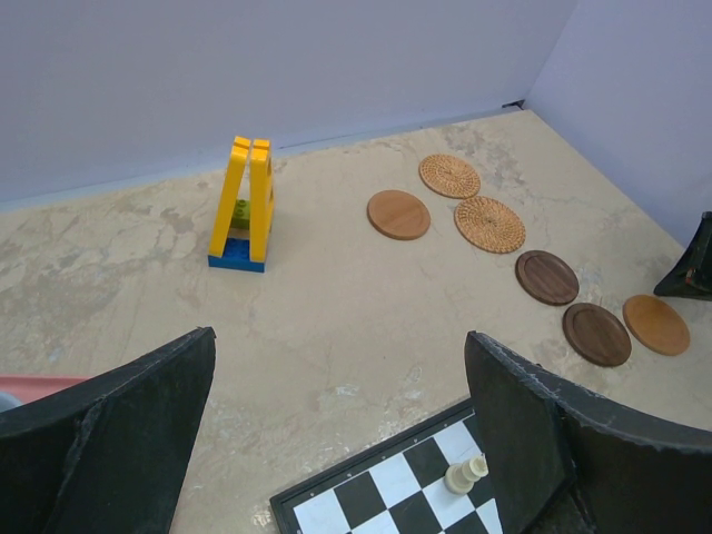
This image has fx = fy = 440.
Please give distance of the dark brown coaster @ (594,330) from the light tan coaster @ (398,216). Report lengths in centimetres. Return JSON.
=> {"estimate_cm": 29.4}
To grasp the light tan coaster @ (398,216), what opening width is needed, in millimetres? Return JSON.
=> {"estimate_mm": 89}
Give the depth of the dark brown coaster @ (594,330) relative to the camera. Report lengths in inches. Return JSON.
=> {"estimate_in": 21.6}
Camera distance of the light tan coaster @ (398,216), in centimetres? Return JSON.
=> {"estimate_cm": 60.6}
